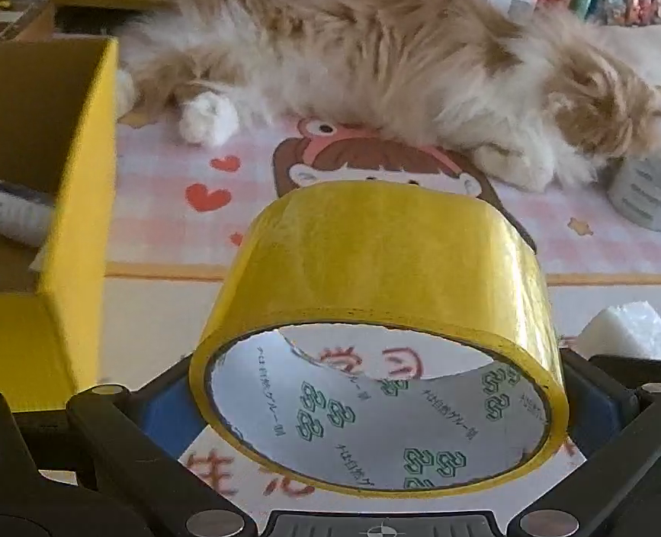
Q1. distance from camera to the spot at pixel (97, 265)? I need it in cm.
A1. 29.3

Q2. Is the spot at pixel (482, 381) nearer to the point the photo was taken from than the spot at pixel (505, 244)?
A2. no

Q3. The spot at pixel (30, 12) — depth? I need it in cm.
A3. 48.9

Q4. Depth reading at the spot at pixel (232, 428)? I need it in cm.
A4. 12.5

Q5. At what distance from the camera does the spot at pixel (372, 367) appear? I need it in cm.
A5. 32.0

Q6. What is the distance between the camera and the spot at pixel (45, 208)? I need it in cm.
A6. 31.1

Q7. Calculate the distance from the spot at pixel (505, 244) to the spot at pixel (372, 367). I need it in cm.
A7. 21.5

